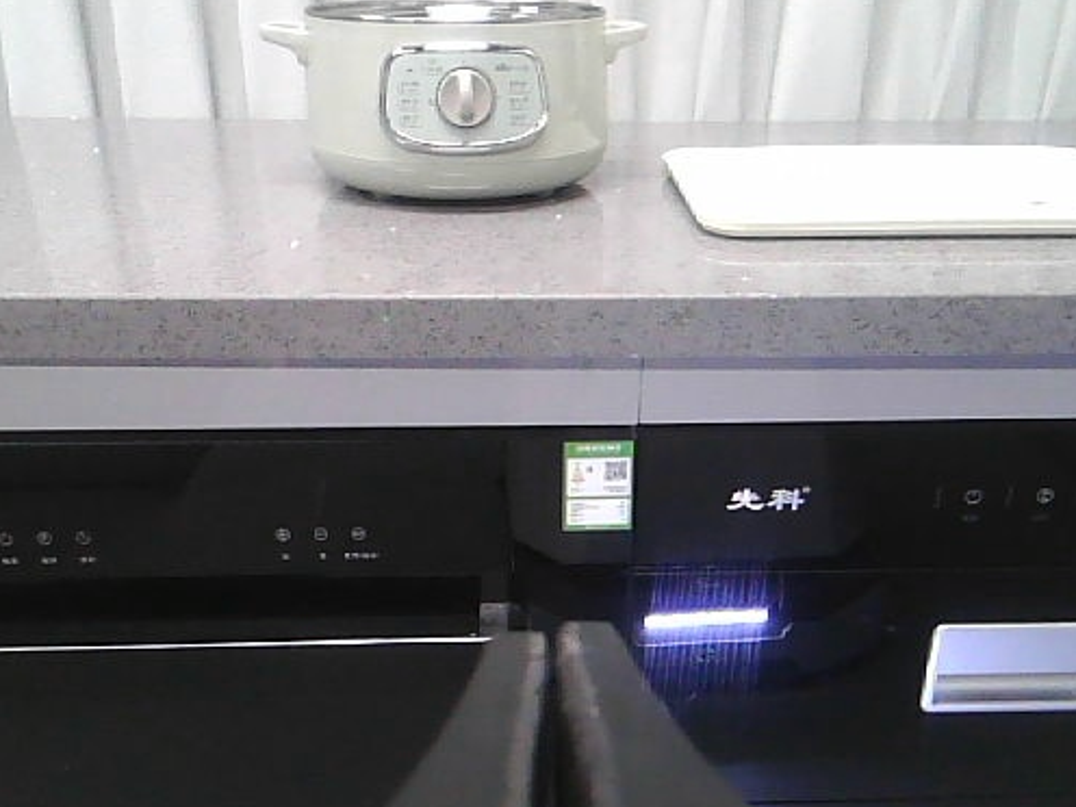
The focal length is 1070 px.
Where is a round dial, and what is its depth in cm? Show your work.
Location: (465, 90)
Opposite edges: (465, 68), (465, 126)
Size in the image = 126 - 68 = 58 px
Physical size ≈ 3.9 cm
Distance from the camera = focal length · physical size / size in the image = 1070 · 3.9 / 58 = 71.9 cm
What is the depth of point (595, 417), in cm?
67.0
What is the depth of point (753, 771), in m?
0.790
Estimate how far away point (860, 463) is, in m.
0.688
